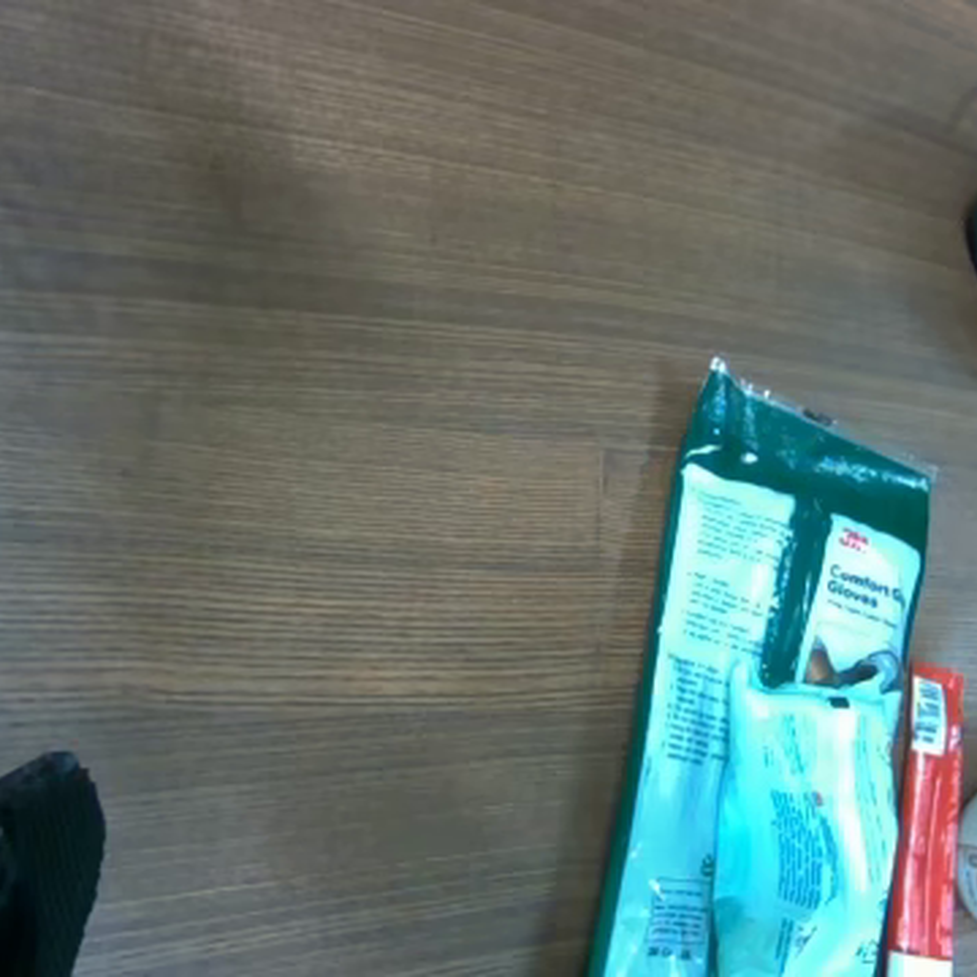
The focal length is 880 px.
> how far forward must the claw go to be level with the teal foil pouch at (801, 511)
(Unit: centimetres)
25.9
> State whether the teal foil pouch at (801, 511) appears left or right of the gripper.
right
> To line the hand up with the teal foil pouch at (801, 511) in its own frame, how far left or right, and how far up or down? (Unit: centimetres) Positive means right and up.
10.1, -9.9
